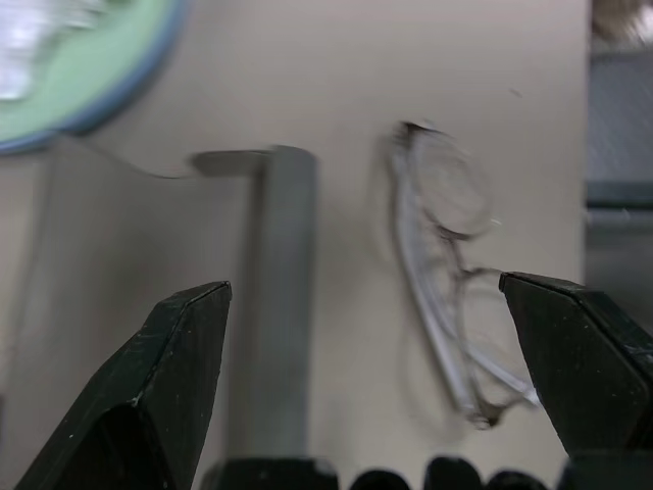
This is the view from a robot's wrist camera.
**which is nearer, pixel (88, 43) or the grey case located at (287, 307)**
The grey case located at (287, 307)

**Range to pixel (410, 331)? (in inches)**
6.8in

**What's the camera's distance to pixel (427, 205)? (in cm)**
18.3cm

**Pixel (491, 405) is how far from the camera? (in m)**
0.164m

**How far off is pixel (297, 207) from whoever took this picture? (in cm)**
16.6cm

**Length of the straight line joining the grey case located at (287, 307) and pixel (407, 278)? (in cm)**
5.5cm

